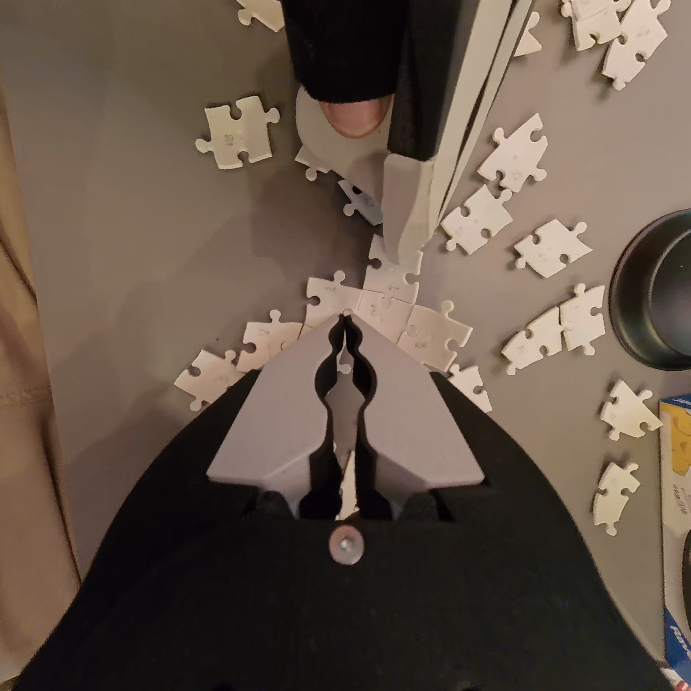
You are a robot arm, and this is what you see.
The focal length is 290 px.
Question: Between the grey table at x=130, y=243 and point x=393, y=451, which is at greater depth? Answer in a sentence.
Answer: In this photo, of the grey table at x=130, y=243 and point x=393, y=451, the more distant one is the grey table at x=130, y=243.

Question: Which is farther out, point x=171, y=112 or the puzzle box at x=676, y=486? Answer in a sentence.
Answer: Out of point x=171, y=112 and the puzzle box at x=676, y=486, the one further from the camera is the puzzle box at x=676, y=486.

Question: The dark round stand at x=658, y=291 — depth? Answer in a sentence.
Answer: The distance between the lens and the dark round stand at x=658, y=291 is 0.154 meters.

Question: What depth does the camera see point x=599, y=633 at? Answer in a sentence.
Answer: Point x=599, y=633 has a depth from the camera of 0.043 meters.

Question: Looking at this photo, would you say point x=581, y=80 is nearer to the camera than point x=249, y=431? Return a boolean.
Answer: false

